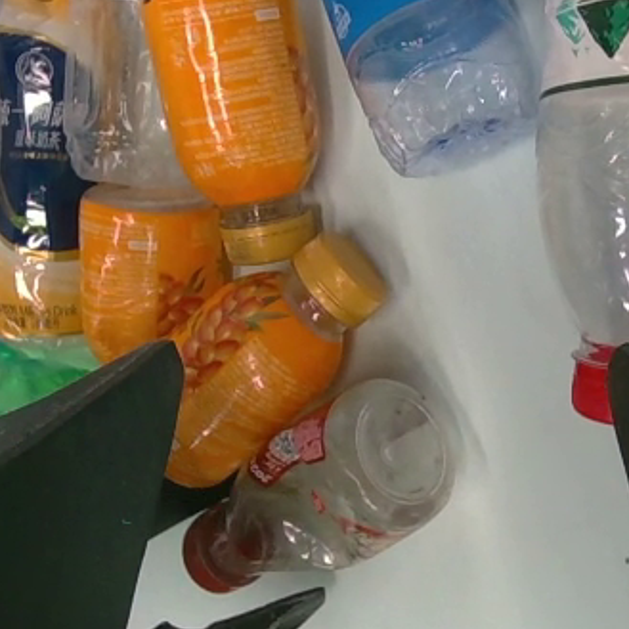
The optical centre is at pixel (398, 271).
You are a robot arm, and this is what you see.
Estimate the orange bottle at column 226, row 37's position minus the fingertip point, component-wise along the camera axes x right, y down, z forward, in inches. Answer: (-2.5, -4.2, 5.3)
